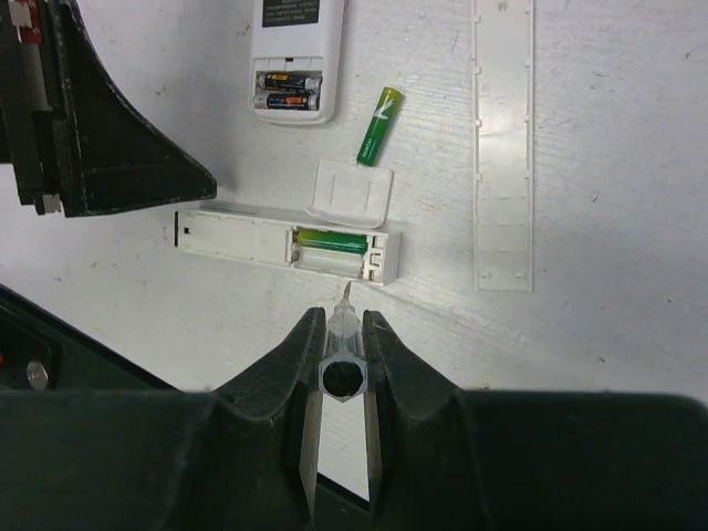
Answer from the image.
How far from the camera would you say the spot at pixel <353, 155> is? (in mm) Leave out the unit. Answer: 253
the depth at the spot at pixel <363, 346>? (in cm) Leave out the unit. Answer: 11.5
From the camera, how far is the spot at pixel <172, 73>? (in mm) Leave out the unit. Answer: 301
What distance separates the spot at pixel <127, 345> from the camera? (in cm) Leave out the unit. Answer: 35.9
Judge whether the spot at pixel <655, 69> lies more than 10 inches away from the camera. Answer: No
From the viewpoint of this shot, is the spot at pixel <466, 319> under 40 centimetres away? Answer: Yes
